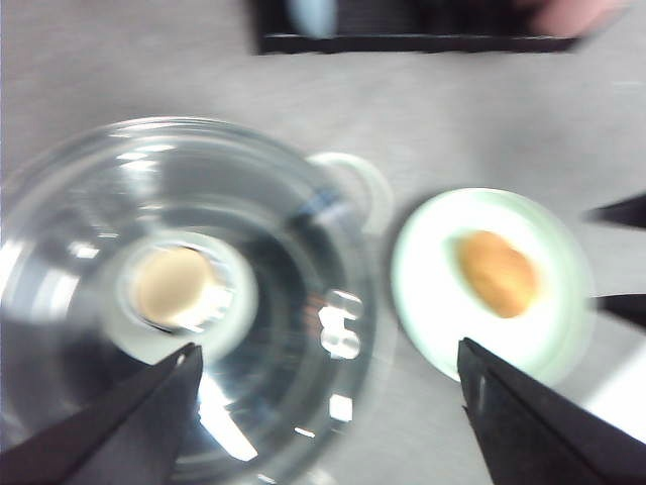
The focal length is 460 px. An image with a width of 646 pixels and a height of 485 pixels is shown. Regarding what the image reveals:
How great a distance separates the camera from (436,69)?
0.55 meters

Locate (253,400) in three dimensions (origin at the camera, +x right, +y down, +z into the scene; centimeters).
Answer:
(-6.4, 12.3, 35.7)

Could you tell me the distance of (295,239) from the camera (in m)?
0.37

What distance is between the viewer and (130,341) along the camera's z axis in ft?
0.75

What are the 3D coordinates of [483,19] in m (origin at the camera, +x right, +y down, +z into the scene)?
(0.178, -0.267, 0.555)

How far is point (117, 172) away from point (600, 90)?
1.944ft

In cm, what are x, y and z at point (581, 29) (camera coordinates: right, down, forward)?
(27.1, -23.4, 50.8)

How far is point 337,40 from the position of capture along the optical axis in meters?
0.50

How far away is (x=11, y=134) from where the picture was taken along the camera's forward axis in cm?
41.2

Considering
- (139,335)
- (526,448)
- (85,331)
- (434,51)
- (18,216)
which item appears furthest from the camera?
(434,51)

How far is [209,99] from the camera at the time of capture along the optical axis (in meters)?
0.47

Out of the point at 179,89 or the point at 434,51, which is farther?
the point at 434,51

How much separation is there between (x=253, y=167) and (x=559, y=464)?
10.68 inches

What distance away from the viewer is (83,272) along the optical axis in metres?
0.33

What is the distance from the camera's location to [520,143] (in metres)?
0.55

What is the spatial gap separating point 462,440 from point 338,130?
13.05 inches

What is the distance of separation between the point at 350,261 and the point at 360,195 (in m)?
0.18

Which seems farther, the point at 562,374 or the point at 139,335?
the point at 562,374

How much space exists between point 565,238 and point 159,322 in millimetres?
464

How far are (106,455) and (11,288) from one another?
0.24 meters

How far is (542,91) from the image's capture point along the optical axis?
578mm

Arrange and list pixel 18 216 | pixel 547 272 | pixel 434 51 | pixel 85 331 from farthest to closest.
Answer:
pixel 434 51 → pixel 547 272 → pixel 85 331 → pixel 18 216

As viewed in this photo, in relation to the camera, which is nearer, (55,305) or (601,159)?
(55,305)
